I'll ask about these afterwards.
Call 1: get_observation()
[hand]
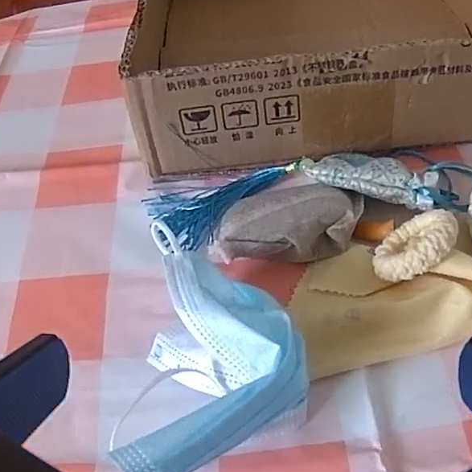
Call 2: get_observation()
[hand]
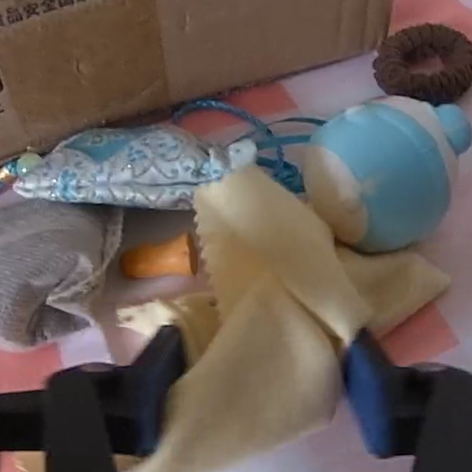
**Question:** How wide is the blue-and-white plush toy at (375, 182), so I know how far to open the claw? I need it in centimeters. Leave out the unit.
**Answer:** 4.4

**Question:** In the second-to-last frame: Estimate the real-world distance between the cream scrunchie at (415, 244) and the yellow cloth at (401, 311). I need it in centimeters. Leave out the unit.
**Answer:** 3.4

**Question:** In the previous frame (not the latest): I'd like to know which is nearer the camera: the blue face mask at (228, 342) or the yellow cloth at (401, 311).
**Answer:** blue face mask

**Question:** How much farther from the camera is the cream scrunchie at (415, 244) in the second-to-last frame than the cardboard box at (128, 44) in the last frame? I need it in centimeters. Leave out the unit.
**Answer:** 9.7

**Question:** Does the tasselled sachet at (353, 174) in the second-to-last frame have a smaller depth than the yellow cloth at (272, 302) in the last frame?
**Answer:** No

